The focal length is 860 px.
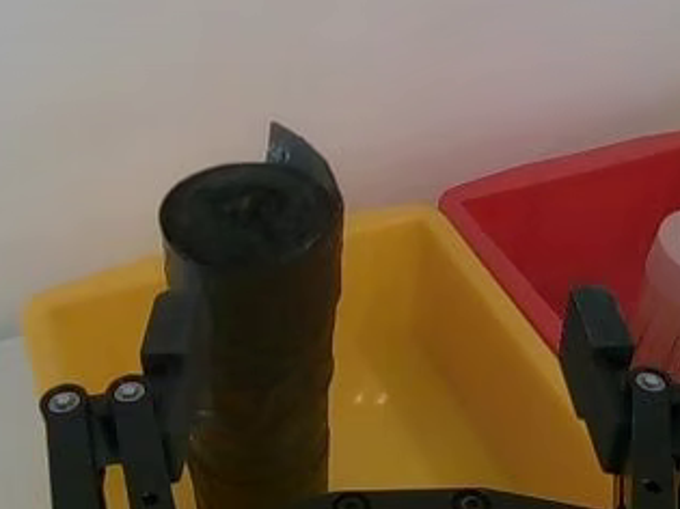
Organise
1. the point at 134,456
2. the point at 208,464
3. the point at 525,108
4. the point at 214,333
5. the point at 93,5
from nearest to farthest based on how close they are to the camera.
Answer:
1. the point at 134,456
2. the point at 214,333
3. the point at 208,464
4. the point at 93,5
5. the point at 525,108

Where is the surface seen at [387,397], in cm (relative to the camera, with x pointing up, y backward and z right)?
(-6.6, -39.1, 2.2)

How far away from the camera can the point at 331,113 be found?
41.9cm

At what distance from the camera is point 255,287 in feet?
0.71

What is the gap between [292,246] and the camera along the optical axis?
0.22 m

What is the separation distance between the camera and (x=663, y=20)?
0.46 meters

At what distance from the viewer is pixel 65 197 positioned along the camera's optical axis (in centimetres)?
39.3

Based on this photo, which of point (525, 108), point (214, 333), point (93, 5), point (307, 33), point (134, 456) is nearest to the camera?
point (134, 456)

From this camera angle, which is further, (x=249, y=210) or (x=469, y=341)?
(x=469, y=341)

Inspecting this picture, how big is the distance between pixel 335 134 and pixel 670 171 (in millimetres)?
175

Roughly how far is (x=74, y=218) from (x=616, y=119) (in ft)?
1.01

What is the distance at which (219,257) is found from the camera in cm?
21.6

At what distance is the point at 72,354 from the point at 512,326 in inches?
6.88

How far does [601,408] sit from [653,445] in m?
0.01

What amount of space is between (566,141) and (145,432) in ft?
1.31

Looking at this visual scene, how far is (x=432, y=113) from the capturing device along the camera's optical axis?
0.44 metres

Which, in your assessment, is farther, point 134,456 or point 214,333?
point 214,333

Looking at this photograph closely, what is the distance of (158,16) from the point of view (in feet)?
1.17

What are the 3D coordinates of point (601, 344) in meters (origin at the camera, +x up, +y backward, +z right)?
(-0.017, -0.157, 0.049)

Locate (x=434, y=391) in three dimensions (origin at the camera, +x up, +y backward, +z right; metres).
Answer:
(-0.063, -0.393, 0.044)

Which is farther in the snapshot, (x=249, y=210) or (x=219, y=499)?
(x=219, y=499)

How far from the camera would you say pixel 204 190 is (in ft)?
0.77

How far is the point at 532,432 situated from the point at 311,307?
13.7cm
